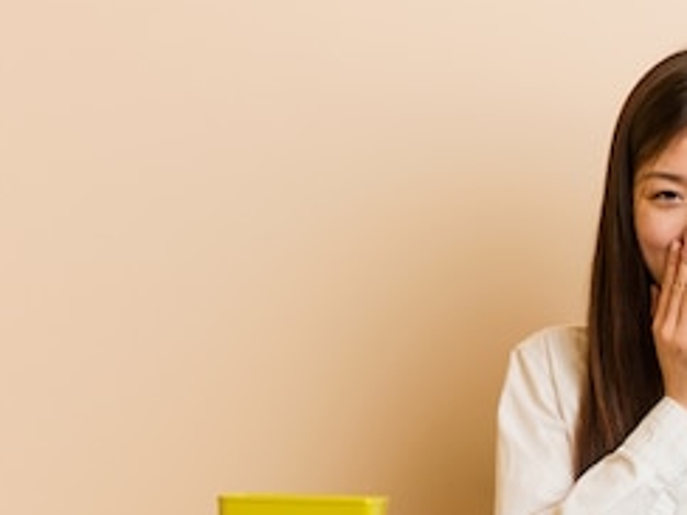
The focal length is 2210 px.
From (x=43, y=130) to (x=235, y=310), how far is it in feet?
1.26

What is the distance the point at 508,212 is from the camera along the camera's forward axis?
3267mm

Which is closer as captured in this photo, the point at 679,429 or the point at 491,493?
the point at 679,429

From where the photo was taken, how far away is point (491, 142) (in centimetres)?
326

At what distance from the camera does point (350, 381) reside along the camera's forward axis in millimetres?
3260

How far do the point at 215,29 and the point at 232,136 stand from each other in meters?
0.16

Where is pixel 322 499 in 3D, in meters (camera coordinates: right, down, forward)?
(-0.02, 0.25, 2.30)

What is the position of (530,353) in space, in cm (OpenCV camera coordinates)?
(24, 12, 286)

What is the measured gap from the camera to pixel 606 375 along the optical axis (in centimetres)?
280

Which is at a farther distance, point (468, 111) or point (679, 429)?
point (468, 111)

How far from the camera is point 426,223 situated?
327 centimetres

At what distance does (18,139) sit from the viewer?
3.30 meters

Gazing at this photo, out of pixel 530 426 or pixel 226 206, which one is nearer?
pixel 530 426

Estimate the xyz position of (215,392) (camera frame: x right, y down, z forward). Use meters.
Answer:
(-0.19, 0.20, 3.26)

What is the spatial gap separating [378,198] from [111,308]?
16.6 inches

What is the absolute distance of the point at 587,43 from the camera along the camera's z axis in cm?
324

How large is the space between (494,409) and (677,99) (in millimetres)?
676

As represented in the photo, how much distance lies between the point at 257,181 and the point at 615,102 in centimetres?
54

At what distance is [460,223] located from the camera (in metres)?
3.26

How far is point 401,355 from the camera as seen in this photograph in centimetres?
326

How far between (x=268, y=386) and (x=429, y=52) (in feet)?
1.78
